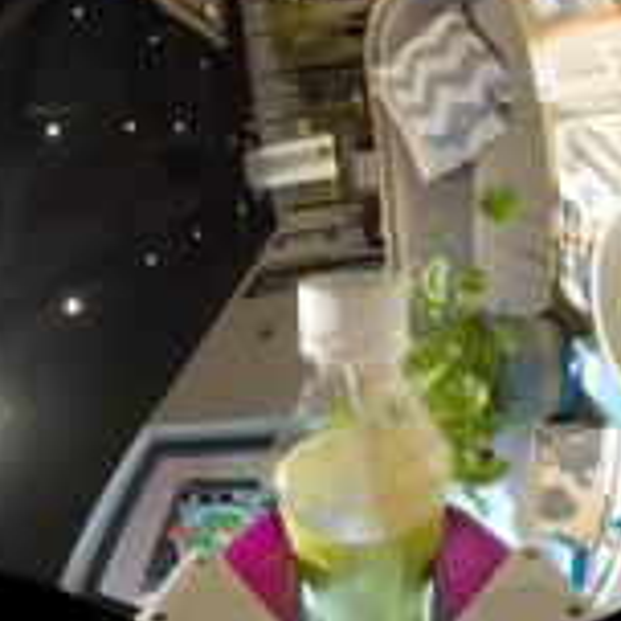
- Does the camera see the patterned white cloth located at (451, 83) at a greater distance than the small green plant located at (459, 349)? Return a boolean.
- true
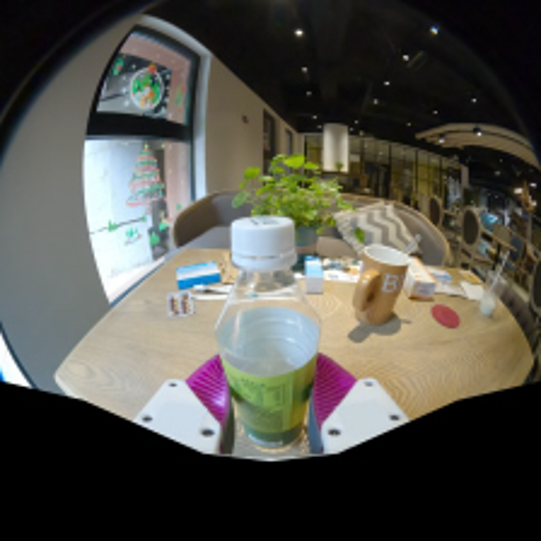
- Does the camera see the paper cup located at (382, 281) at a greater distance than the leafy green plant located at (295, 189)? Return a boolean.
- false
